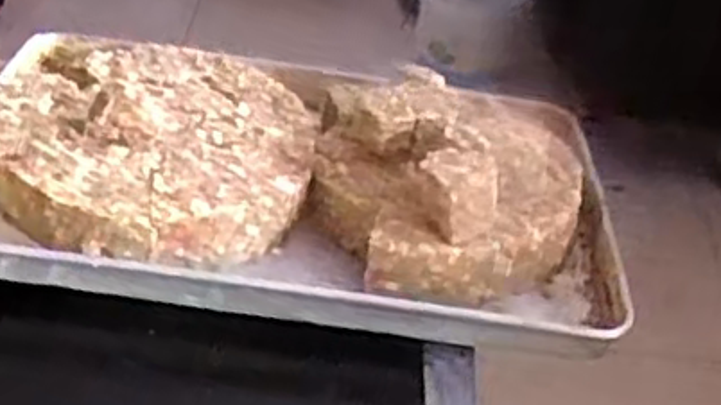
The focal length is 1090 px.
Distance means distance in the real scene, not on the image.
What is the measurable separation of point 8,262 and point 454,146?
0.395 metres

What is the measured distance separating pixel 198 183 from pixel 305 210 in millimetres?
108

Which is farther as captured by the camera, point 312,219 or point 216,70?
point 216,70

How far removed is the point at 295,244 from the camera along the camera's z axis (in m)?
1.005

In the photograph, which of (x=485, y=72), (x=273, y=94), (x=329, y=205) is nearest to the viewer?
(x=329, y=205)

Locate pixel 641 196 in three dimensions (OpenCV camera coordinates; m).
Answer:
(0.619, -0.014, 2.441)

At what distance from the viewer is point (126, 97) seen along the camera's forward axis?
0.980m

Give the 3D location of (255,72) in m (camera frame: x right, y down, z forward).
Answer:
(-0.111, -0.138, 1.154)

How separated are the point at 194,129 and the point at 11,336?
0.868 ft

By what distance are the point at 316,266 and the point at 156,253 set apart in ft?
0.497

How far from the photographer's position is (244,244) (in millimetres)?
958

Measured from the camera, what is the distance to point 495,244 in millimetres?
953

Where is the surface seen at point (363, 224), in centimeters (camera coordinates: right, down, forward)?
(0.2, 2.0, 99.7)

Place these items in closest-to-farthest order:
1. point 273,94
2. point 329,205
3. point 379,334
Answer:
1. point 379,334
2. point 329,205
3. point 273,94

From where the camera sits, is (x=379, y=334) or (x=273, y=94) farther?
(x=273, y=94)

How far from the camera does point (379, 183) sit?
1019 millimetres

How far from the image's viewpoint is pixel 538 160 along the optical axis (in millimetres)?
1018

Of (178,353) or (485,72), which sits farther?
(485,72)

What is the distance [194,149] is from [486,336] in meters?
0.320

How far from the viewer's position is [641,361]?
1.973m

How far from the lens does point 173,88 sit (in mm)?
1114

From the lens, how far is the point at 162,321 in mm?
914

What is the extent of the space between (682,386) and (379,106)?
1171 mm
